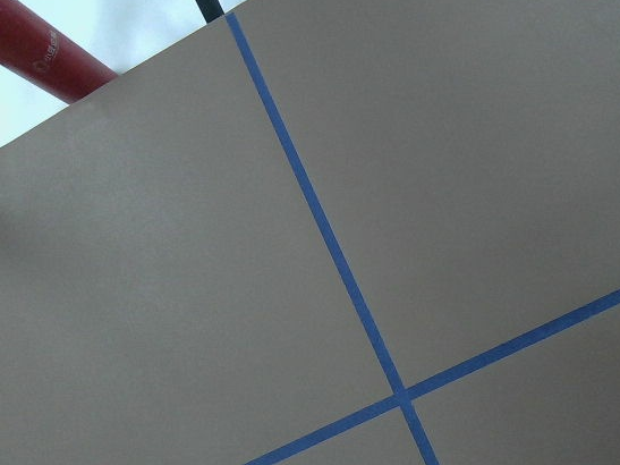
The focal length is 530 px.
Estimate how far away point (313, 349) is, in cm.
44.4
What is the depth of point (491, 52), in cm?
45.2
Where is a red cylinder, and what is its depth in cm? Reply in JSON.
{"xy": [36, 50], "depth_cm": 52.9}
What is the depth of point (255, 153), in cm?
48.3
